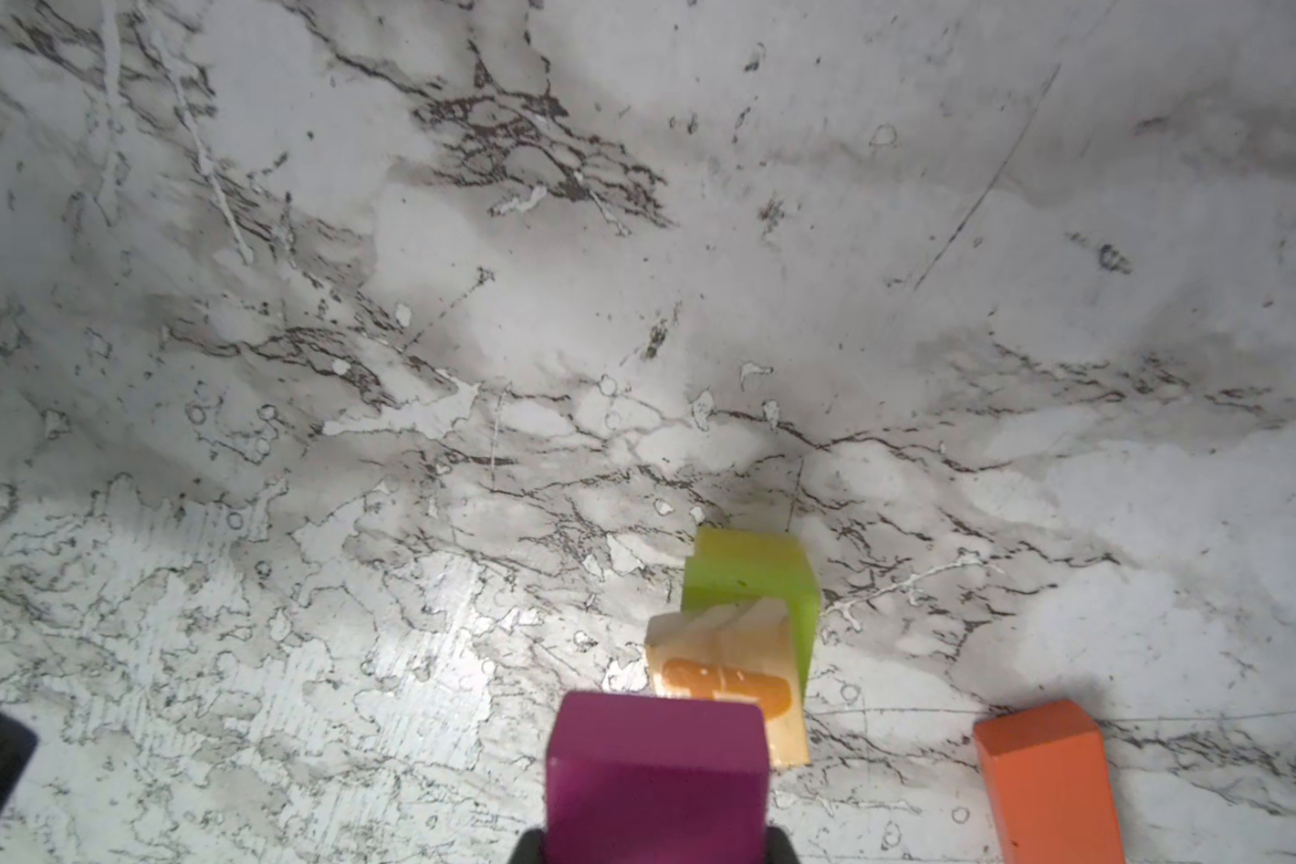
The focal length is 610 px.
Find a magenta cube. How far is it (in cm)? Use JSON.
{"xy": [655, 767], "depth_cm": 8.1}
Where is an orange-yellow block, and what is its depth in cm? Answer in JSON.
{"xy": [1044, 767], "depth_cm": 17.0}
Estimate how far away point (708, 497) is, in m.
0.174
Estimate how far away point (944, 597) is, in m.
0.176
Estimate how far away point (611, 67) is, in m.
0.151
